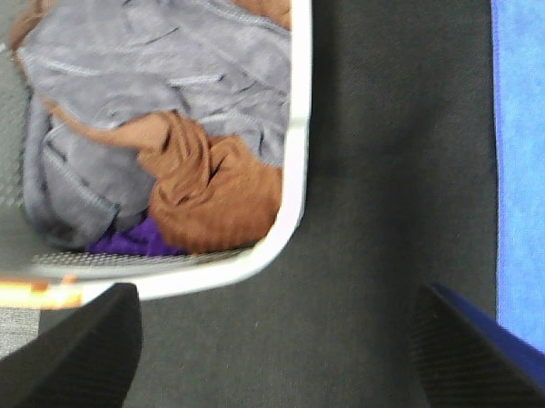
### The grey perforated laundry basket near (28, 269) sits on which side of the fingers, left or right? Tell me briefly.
Left, judging by the image.

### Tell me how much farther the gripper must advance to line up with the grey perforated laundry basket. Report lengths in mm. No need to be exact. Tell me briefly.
That'd be 160 millimetres.

